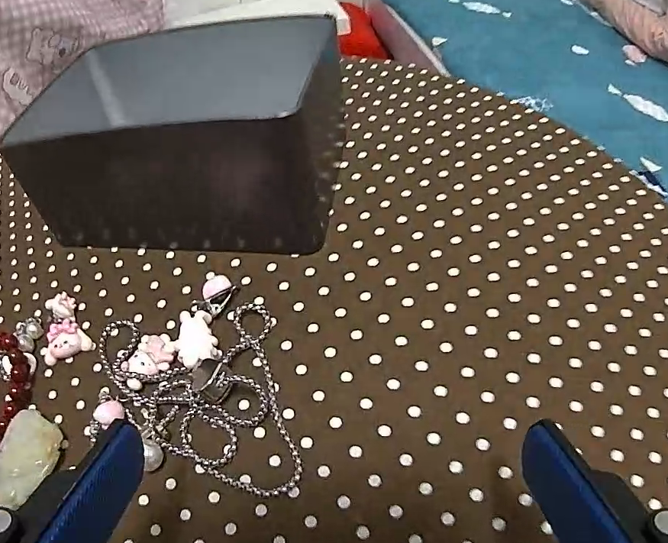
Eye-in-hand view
distant one of pixel (630, 149), pixel (263, 49) ... pixel (630, 149)
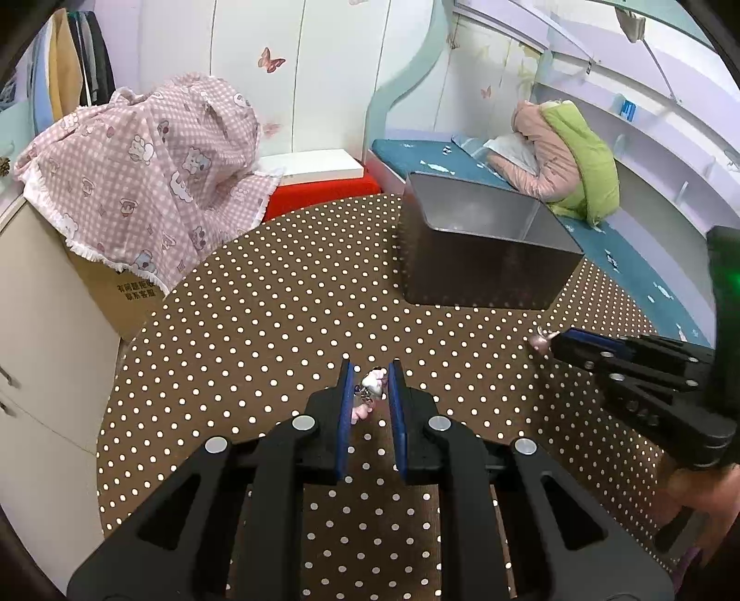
distant one of pixel (531, 173), pixel (396, 430) ... pixel (531, 173)
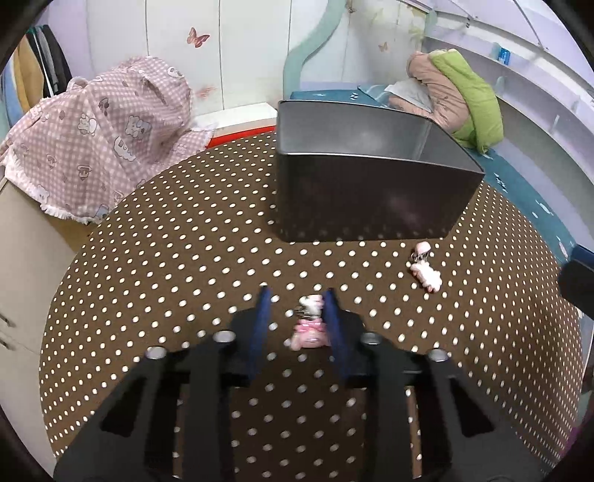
distant one of pixel (443, 257), pixel (304, 167) ... pixel (443, 257)
